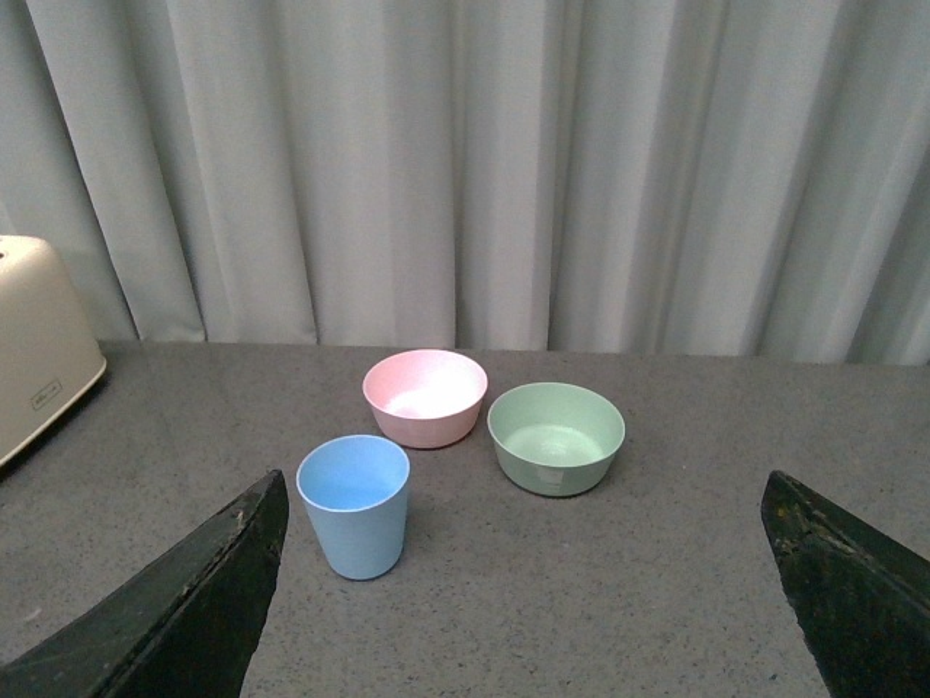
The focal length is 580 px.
Input: Check whether the cup at pixel (353, 479) lies right of the TCP. Reply YES or NO.
Output: NO
Input: Teleop check — nudging the hand 10cm forward, would it still be short of the cup at pixel (353, 479)? Reply YES or NO.
Output: YES
